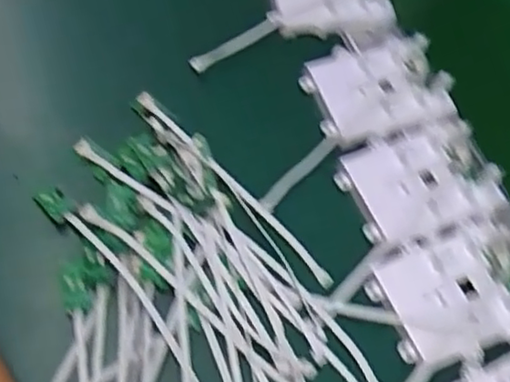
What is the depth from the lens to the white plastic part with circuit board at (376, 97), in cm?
43.9
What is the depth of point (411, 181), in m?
0.398
